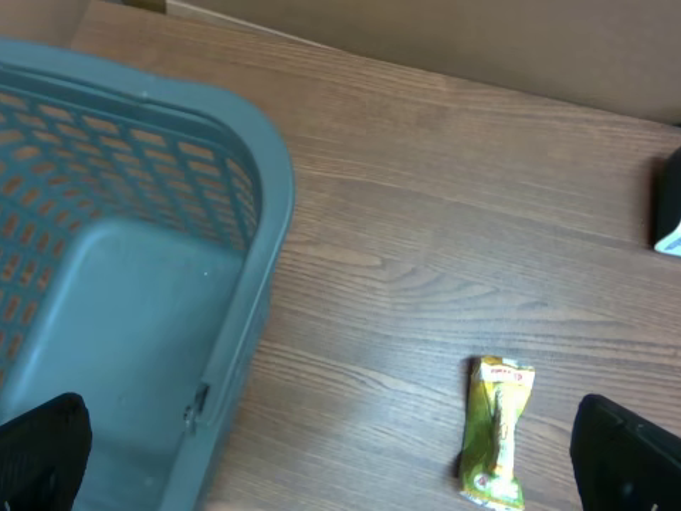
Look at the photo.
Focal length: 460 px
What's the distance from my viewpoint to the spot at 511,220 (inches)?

21.2in

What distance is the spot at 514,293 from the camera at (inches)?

20.3in

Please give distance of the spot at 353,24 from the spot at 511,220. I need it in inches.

12.3in

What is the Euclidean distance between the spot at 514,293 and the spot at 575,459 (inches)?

18.1in

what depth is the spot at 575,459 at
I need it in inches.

3.2in

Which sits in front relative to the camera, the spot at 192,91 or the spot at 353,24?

the spot at 192,91

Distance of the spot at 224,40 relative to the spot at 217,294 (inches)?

13.5in

